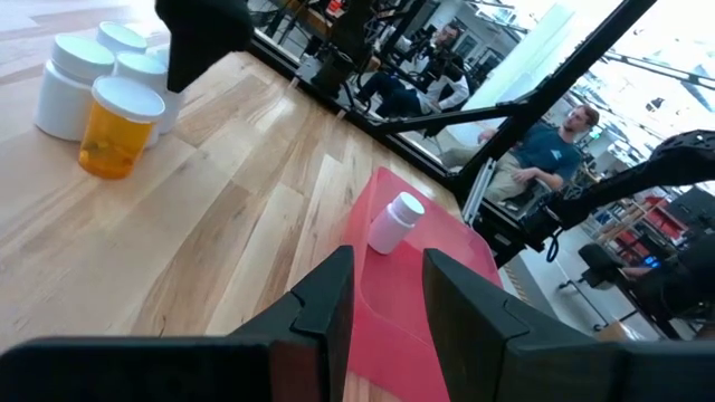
In a top-to-bottom list of what's in the photo, would the orange-bodied bottle near x=127, y=105 be placed after the cap near x=117, y=37?
[a] yes
[b] no
[a]

If the items were listed from top to bottom as they appear in the image, would the cap near x=117, y=37 come before the orange-bodied bottle near x=127, y=105?
[a] yes
[b] no
[a]

